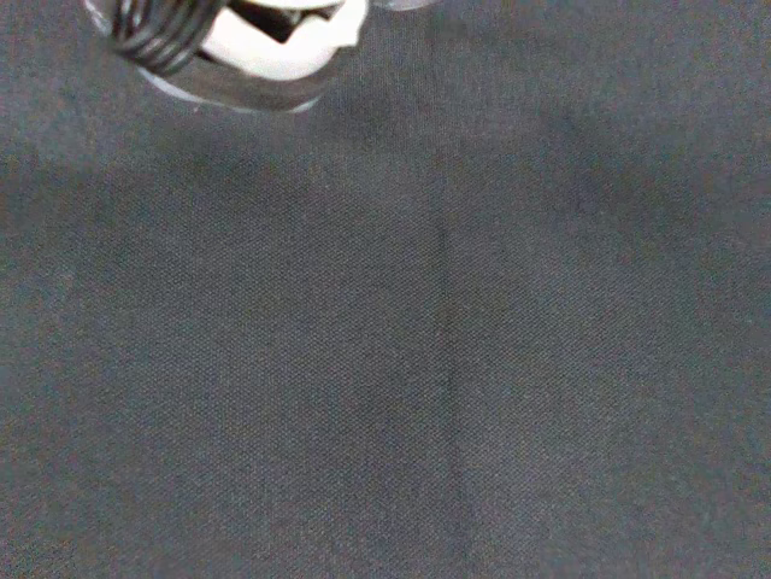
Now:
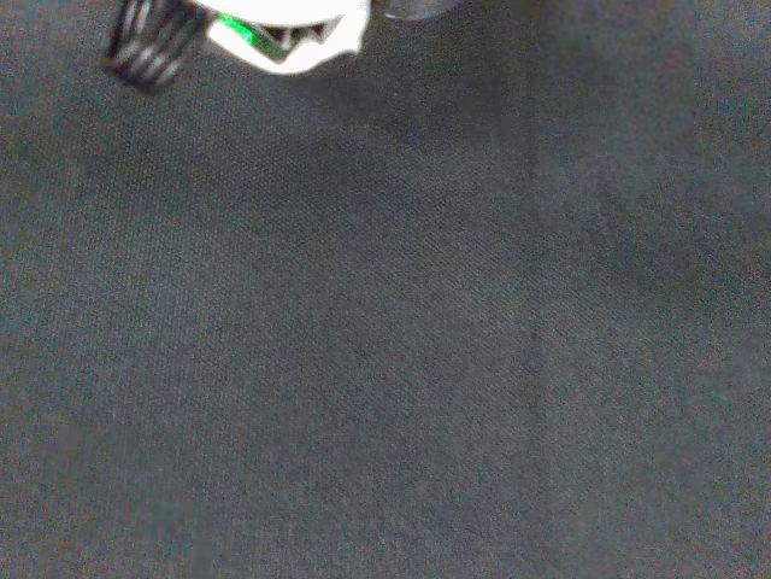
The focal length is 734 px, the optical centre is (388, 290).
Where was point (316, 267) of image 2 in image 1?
[270, 341]
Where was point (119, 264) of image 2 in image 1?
[108, 354]
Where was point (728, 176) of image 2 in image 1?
[611, 233]
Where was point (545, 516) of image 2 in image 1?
[466, 532]
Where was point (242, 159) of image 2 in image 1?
[204, 255]
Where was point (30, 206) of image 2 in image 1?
[32, 312]
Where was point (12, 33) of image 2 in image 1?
[5, 164]
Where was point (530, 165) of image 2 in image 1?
[445, 238]
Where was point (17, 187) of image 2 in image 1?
[20, 297]
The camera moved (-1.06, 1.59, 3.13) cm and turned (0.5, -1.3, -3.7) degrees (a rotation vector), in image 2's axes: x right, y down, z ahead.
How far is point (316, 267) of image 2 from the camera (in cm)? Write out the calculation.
Match in image 1: (270, 341)
Lens distortion: small
Without the rotation = (270, 341) rotated by (-0.5, 1.3, 3.7) degrees = (284, 340)
Parallax in y = 340 - 267 = 73 px
Pixels from centre = 340 - 290 = 50 px
Depth = (focal length × move down - pixels from centre × move ahead) / parallax = (734 × 1.59 - 50 × 3.13) / 73 = (1167.06 - 156.5) / 73 = 1010.56 / 73 = 13.8 cm
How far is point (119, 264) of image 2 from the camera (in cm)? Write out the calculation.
Match in image 1: (108, 354)
Lens distortion: small
Without the rotation = (108, 354) rotated by (-0.5, 1.3, 3.7) degrees = (123, 342)
Parallax in y = 342 - 264 = 78 px
Pixels from centre = 342 - 290 = 52 px
Depth = (focal length × move down - pixels from centre × move ahead) / parallax = (734 × 1.59 - 52 × 3.13) / 78 = (1167.06 - 162.76) / 78 = 1004.3 / 78 = 12.9 cm
